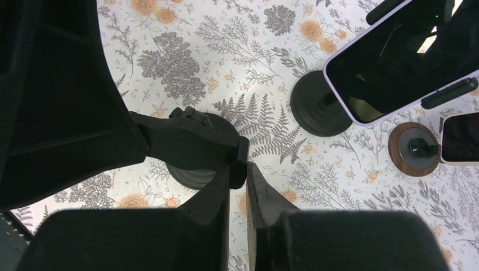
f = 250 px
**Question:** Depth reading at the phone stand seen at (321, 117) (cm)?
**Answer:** Around 38.6 centimeters

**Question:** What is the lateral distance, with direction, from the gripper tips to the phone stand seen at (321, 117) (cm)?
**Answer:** Right: 12.7 centimeters

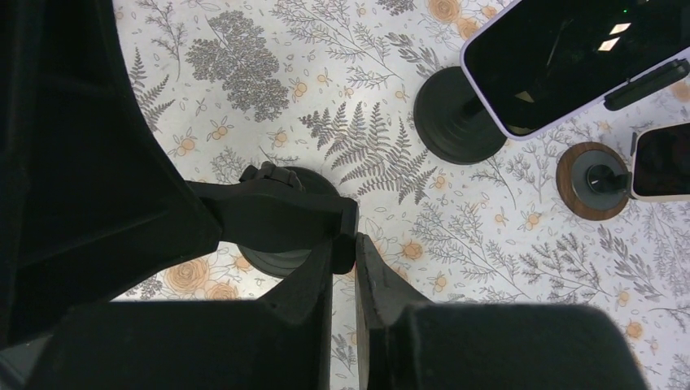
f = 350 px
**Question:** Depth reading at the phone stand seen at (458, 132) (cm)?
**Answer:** Around 37.8 centimeters

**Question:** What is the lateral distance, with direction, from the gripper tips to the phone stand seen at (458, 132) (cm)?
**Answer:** Right: 11.9 centimeters

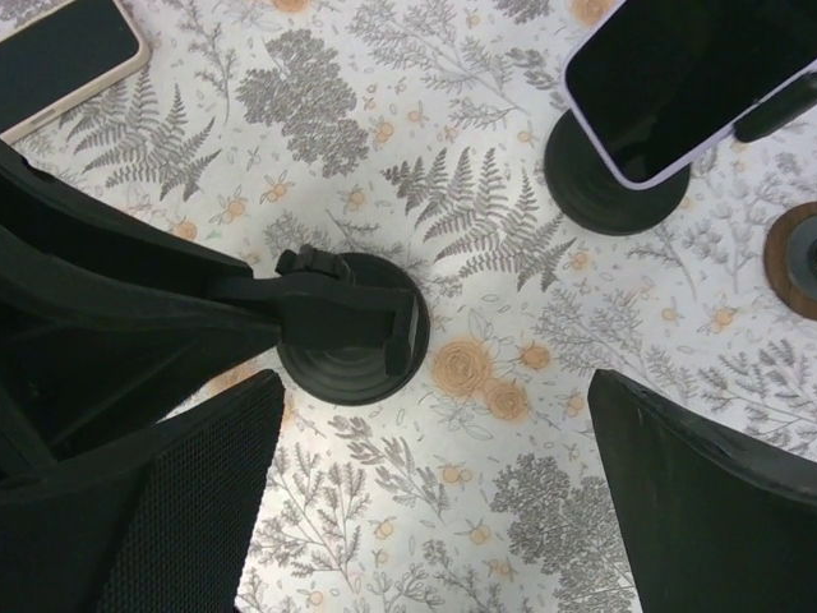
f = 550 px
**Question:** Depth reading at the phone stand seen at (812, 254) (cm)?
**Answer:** Around 41.3 centimeters

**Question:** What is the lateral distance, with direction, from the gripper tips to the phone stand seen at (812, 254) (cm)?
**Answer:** Right: 28.1 centimeters

